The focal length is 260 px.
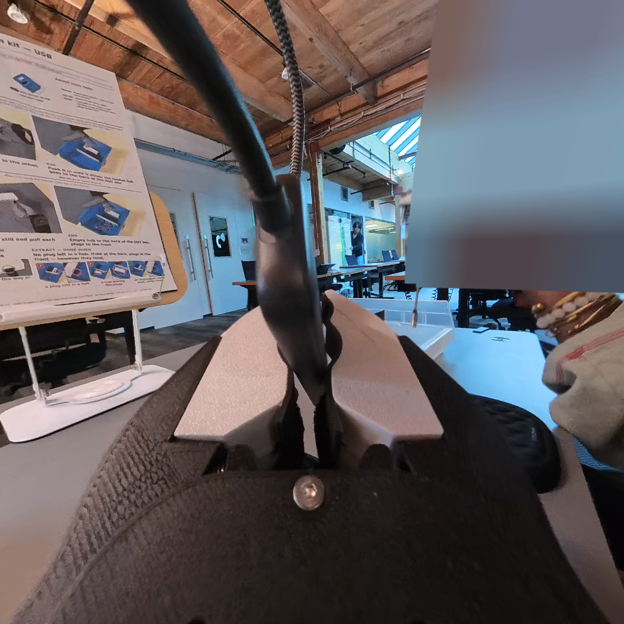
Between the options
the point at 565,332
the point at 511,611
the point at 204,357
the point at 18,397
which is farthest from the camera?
the point at 18,397

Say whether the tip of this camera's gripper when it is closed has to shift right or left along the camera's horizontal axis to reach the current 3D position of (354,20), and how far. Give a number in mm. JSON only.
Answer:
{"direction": "right", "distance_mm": 464}

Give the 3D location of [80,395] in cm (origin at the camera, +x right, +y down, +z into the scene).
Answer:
(-38.7, 14.0, 43.7)

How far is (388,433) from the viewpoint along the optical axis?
0.207 ft

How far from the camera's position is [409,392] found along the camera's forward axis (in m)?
0.073

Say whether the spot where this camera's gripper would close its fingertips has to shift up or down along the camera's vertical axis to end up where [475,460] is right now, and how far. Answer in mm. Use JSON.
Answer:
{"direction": "down", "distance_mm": 42}

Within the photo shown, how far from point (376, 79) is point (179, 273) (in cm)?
440.7

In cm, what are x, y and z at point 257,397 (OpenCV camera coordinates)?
(-1.5, 2.4, 7.2)

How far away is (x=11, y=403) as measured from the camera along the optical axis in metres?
0.455

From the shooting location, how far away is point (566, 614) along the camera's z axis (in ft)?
0.127

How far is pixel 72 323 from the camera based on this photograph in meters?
1.393

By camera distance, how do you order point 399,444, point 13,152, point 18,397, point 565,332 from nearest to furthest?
1. point 399,444
2. point 565,332
3. point 13,152
4. point 18,397

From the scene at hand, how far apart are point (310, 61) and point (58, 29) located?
8.818 ft

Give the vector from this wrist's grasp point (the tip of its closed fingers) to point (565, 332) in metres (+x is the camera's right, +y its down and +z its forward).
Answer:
(0.234, 0.028, 0.098)

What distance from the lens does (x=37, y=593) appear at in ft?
0.141

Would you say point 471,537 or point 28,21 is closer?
point 471,537

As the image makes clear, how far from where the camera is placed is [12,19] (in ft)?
8.283

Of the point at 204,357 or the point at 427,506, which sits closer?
the point at 427,506

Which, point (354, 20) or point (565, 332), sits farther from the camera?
point (354, 20)

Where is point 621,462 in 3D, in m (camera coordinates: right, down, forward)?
(0.239, 0.116, 0.202)

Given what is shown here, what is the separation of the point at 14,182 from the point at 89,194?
0.277 ft

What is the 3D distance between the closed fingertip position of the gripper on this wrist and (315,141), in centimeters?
545.7

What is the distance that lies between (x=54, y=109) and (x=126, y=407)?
502mm

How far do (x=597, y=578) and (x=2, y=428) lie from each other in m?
0.645

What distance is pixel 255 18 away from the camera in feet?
9.025

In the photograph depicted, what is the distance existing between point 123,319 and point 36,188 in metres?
1.369

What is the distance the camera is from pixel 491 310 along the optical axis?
2.002 metres
